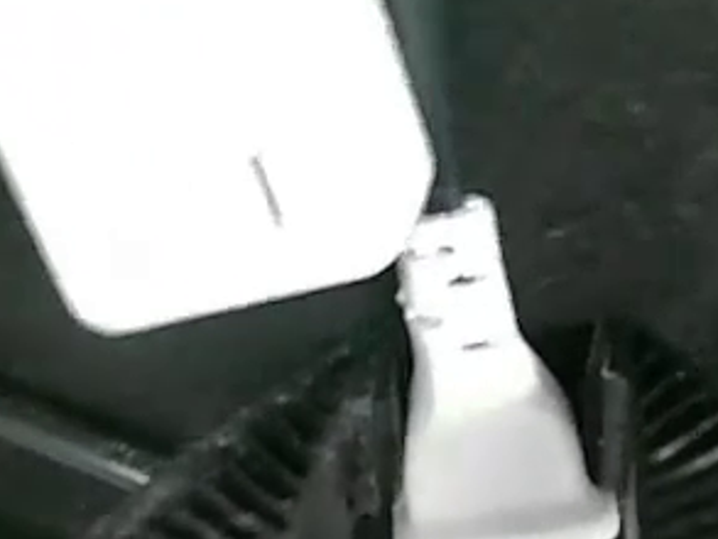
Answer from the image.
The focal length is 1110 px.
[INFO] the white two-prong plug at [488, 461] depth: 11.9 centimeters
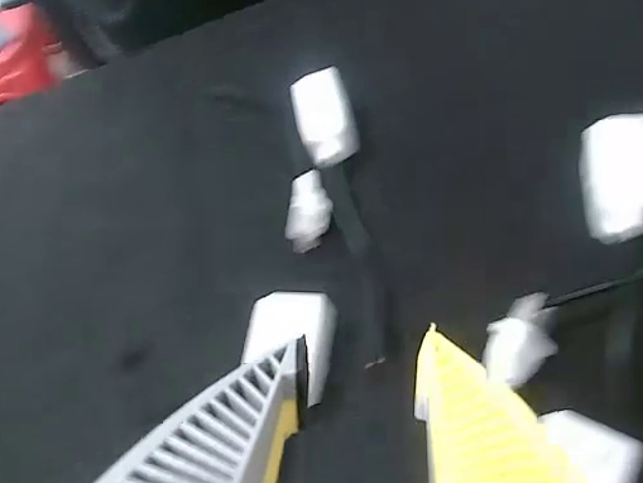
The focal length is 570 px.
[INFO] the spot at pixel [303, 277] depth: 30.1 centimeters
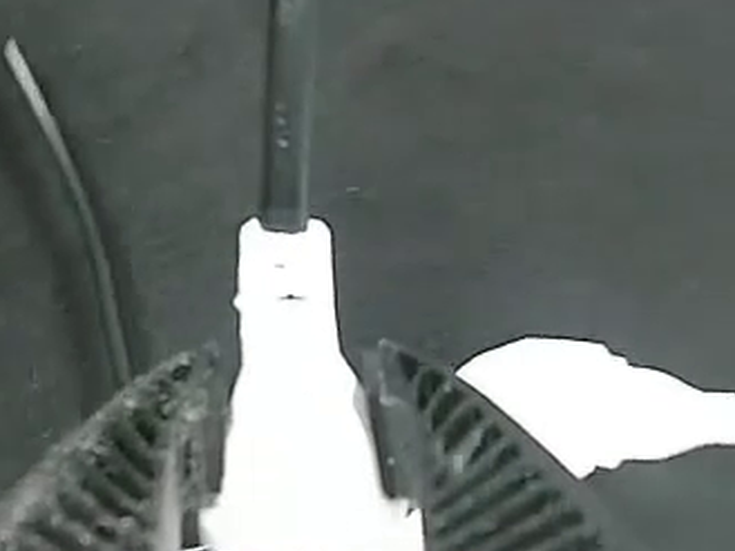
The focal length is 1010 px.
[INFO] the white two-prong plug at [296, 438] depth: 12.8 centimeters
